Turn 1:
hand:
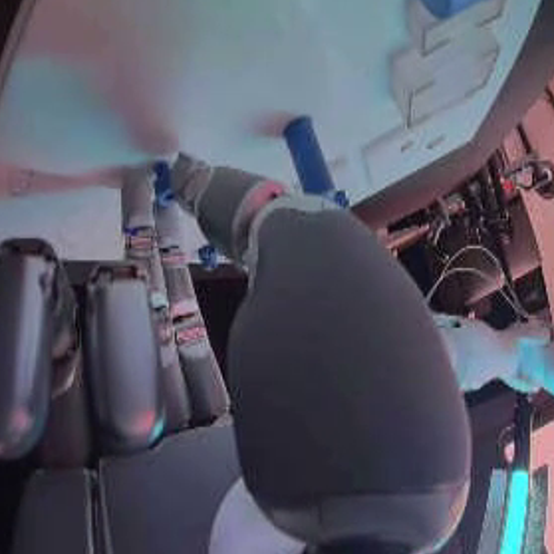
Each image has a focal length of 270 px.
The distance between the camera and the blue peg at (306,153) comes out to 12.9 centimeters.
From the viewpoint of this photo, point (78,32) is 5.5 centimeters away.
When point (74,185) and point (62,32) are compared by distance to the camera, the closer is point (62,32).
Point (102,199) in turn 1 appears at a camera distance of 13.6 centimeters.
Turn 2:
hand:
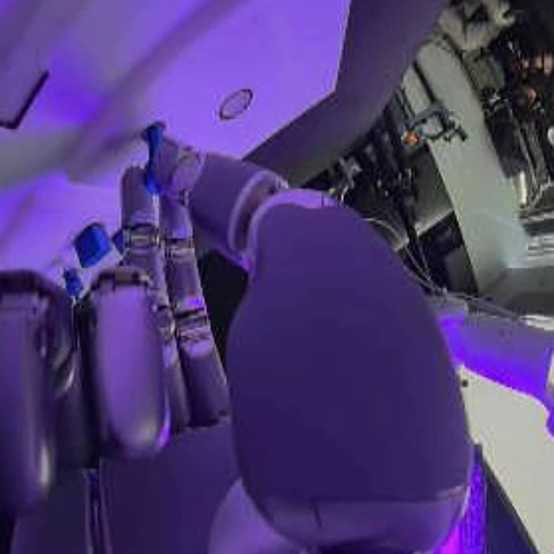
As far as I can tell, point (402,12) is 16.3 centimeters from the camera.
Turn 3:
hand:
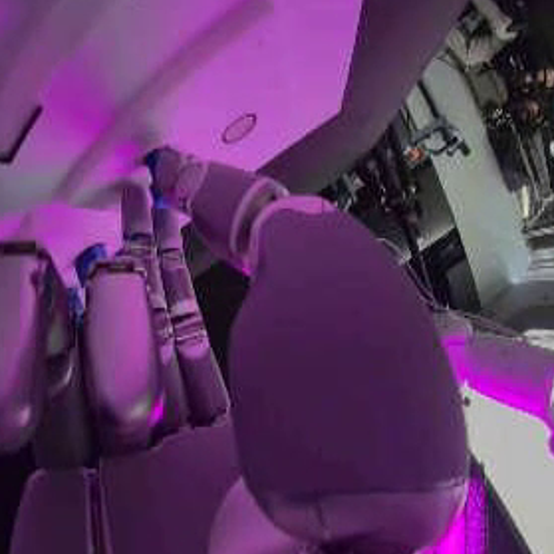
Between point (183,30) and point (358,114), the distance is 25.9 centimeters.
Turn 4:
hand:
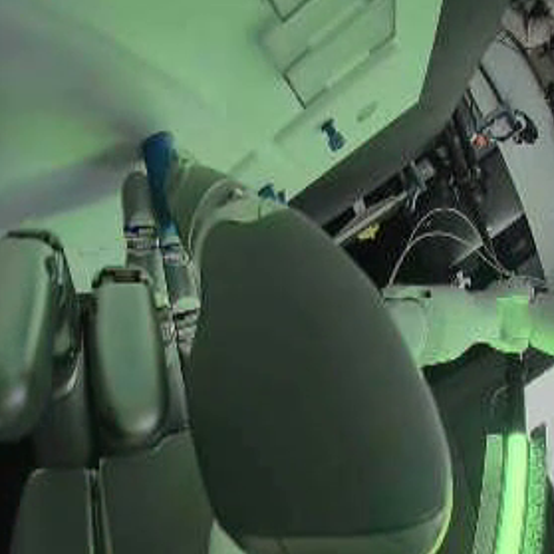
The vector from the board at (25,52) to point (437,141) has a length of 80.2 centimeters.
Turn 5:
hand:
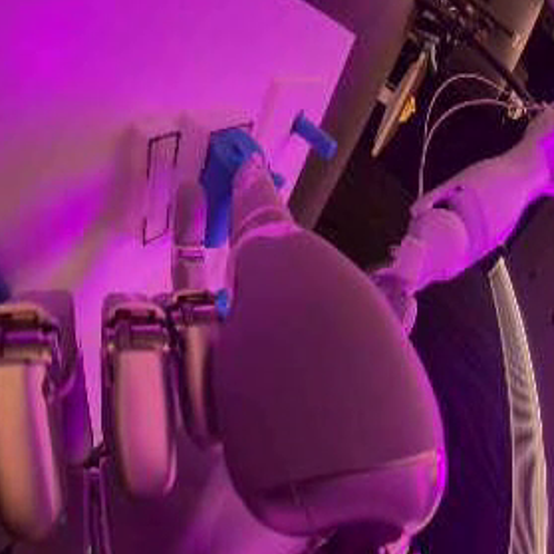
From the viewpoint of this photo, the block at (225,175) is 13.0 centimeters away.
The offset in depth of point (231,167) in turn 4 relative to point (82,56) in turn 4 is 13.3 centimeters.
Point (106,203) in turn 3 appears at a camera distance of 12.1 centimeters.
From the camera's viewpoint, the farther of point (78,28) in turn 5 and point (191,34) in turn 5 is point (191,34) in turn 5.
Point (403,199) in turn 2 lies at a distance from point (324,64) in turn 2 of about 48.5 centimeters.
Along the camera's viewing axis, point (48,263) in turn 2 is 14.8 centimeters out.
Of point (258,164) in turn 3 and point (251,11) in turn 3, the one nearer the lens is point (251,11) in turn 3.
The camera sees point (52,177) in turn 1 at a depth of 10.0 centimeters.
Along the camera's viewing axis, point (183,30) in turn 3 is 6.8 centimeters out.
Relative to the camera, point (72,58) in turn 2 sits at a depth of 5.5 centimeters.
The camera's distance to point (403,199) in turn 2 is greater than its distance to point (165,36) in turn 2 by 50.6 centimeters.
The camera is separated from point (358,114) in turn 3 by 27.9 centimeters.
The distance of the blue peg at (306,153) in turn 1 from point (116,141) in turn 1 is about 9.4 centimeters.
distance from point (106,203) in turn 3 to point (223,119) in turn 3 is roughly 7.3 centimeters
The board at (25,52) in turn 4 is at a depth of 4.9 centimeters.
